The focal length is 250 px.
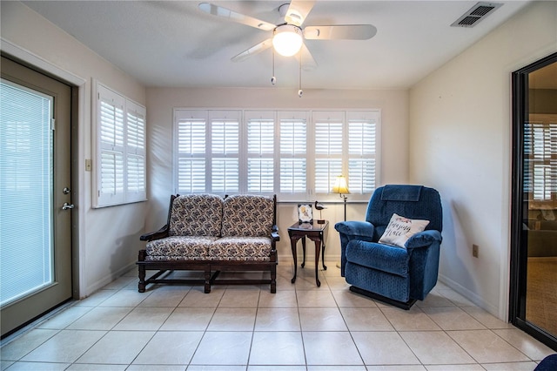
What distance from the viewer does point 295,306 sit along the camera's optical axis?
2377 mm

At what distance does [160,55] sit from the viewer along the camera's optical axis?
2.66 m

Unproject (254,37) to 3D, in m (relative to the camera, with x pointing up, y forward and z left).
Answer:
(1.38, 2.33, 0.22)

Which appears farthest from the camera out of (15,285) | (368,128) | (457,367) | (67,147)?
(368,128)

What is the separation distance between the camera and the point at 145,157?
3.55 metres

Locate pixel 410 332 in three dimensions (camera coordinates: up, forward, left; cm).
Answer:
(-116, 198, -104)

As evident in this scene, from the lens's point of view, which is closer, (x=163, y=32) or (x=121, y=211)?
(x=163, y=32)

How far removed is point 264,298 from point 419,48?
294cm

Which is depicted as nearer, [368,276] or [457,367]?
[457,367]

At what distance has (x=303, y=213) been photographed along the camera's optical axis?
10.7 ft

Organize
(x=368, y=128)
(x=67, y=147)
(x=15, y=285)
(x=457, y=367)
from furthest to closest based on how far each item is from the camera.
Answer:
1. (x=368, y=128)
2. (x=67, y=147)
3. (x=15, y=285)
4. (x=457, y=367)

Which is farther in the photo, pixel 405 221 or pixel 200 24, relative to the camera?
pixel 405 221

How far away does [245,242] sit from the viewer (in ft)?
8.96

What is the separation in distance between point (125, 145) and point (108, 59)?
0.96m

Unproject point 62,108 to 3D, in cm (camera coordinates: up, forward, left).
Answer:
(72, 234, 202)

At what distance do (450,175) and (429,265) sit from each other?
109 cm

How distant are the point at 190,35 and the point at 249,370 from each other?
270 cm

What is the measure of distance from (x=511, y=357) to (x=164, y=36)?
3.69 m

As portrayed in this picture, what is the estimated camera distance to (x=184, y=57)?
271cm

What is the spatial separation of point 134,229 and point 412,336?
10.9ft

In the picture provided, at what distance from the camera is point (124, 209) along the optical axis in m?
3.11

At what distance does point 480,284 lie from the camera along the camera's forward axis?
2371 millimetres

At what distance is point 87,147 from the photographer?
8.33 feet
